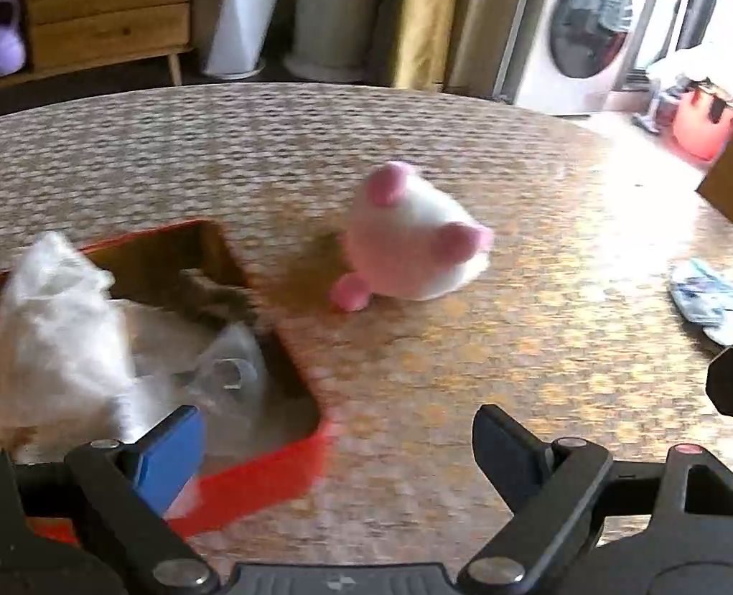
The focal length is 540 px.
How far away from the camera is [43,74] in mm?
1303

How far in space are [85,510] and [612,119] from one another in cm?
257.5

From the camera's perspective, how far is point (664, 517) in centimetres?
6.7

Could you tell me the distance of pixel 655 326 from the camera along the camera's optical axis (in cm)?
45.4

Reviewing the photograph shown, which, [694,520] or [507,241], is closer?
[694,520]

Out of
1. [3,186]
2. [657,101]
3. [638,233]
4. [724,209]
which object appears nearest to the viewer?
[3,186]

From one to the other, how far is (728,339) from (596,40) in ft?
5.969

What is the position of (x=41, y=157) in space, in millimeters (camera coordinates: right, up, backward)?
(-344, 148, -482)

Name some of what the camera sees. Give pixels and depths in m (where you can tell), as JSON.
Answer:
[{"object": "red tin box", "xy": [266, 472], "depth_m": 0.249}, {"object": "clear plastic bag", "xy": [230, 375]}, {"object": "white mesh cloth", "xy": [54, 332]}]

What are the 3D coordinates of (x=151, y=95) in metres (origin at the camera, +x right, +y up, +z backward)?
(-0.266, 0.252, -0.598)

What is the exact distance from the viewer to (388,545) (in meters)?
0.283

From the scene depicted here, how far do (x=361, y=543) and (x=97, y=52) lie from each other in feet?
5.239

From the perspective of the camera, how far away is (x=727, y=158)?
2.699 feet

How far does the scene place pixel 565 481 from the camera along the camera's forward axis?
0.085 meters

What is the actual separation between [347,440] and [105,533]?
266mm

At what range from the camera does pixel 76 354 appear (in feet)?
0.802

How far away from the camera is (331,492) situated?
301mm
